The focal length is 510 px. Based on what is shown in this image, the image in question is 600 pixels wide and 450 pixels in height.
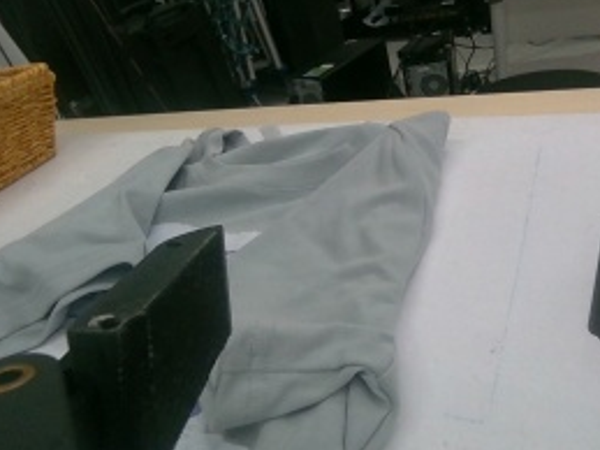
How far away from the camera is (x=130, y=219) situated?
1.131 ft

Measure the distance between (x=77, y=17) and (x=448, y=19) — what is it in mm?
1897

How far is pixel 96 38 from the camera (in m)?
1.37

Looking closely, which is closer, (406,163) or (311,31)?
(406,163)

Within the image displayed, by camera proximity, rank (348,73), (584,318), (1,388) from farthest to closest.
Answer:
(348,73), (584,318), (1,388)

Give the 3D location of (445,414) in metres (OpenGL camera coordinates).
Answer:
(0.054, -0.070, -0.181)

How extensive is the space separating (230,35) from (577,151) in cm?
220.0

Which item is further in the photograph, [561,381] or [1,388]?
[561,381]

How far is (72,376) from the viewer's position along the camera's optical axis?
7.0 cm

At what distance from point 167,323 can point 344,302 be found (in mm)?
170

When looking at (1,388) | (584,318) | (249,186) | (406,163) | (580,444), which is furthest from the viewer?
(249,186)

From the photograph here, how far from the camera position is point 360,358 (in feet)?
0.63

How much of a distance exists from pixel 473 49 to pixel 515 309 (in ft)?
7.49

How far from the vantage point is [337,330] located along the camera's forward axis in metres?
0.21

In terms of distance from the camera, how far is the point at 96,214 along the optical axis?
13.85 inches

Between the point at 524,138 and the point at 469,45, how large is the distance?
2291 millimetres

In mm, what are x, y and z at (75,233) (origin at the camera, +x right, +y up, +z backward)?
(-139, -5, -335)

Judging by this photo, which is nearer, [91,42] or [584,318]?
[584,318]

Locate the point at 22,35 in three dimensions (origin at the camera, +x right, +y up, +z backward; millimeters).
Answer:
(-709, 488, -1396)

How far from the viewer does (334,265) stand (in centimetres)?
26.8

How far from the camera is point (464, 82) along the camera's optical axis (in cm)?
186.9

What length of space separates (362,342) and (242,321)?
77 mm

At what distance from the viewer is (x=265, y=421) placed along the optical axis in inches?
7.40
